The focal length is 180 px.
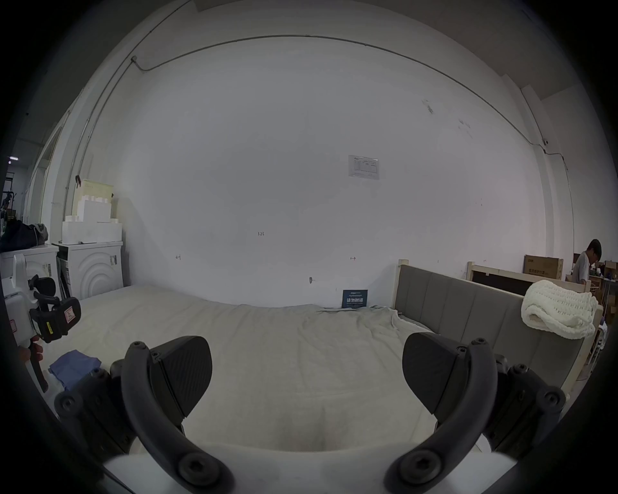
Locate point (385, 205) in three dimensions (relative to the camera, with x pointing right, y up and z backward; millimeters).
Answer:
(531, 293, -1187)

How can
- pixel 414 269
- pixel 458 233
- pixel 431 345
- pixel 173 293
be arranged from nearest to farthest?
pixel 431 345 < pixel 414 269 < pixel 173 293 < pixel 458 233

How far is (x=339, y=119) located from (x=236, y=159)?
812 millimetres

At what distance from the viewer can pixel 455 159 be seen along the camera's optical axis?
1.193 meters

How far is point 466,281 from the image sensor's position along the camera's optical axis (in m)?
0.546

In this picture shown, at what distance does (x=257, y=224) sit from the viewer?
3.767 ft

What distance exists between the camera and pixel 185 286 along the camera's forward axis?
1.136 m

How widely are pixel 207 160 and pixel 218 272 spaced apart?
0.813 m

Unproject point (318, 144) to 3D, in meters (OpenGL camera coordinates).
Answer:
(0.061, 0.717, -1.144)

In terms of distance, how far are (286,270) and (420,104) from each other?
6.287ft

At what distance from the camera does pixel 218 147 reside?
3.614 feet

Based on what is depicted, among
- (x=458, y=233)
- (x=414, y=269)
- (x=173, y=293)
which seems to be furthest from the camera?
(x=458, y=233)

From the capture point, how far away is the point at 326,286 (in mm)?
1191

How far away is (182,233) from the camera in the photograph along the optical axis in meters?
1.120

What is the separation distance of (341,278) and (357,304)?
225mm

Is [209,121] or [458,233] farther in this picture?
[458,233]

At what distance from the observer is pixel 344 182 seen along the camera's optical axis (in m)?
1.167

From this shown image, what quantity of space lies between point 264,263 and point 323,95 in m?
1.370

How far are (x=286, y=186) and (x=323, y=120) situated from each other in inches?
23.20

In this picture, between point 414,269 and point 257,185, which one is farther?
point 257,185

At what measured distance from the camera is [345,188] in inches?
46.03

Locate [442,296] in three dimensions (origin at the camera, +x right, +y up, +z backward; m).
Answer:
(0.598, -0.218, -0.664)
